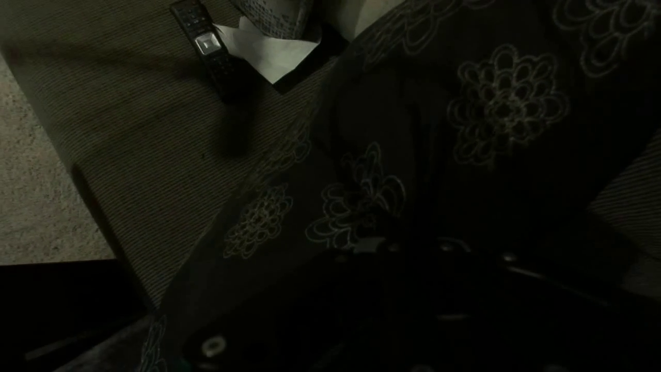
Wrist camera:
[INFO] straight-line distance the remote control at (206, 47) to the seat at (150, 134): 0.170 metres.
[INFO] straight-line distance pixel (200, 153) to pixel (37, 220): 0.681 metres.
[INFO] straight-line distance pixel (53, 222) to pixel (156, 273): 0.620 metres.
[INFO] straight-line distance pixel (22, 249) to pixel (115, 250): 0.598 metres.
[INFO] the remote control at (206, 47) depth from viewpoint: 0.631 metres.
